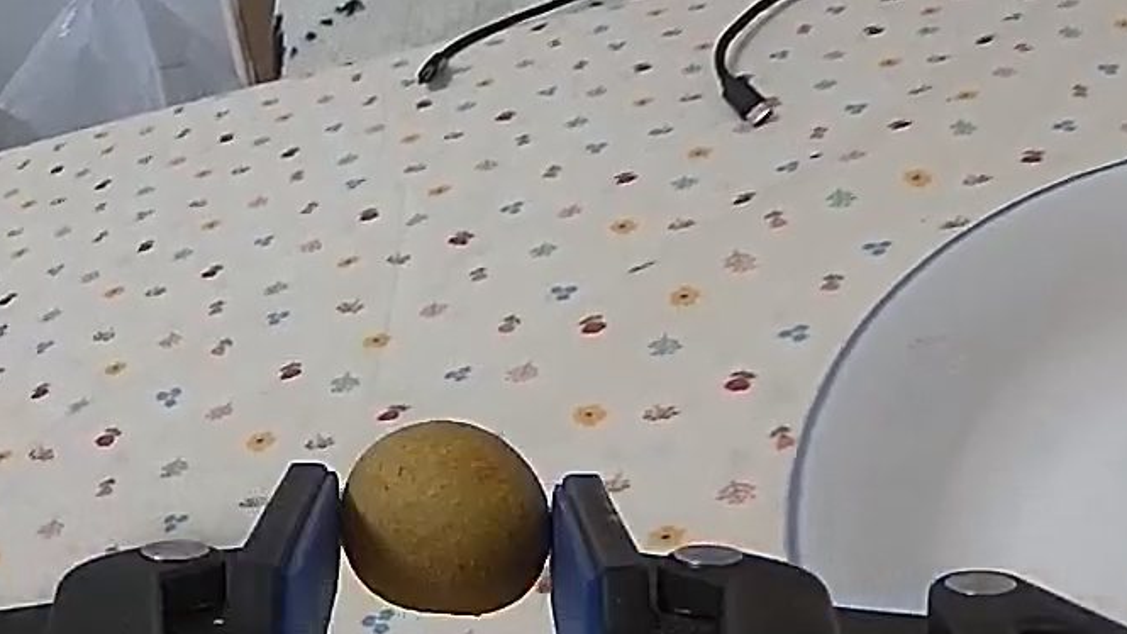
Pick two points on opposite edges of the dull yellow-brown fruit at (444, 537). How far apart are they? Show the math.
Actual span: about 2.1 cm
Edge pixels: (444, 421), (444, 611)
Span in the image = 611 - 421 = 190 px
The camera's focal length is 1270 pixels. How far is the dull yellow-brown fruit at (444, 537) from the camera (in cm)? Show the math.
Distance from the camera = focal length * actual span / span in the image = 1270 * 2.1 / 190 = 14.0 cm
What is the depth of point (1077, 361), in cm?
24.0
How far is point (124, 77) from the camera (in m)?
1.647
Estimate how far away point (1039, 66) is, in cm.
37.9
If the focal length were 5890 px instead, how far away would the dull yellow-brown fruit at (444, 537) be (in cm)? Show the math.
Distance from the camera = focal length * actual span / span in the image = 5890 * 2.1 / 190 = 65.1 cm
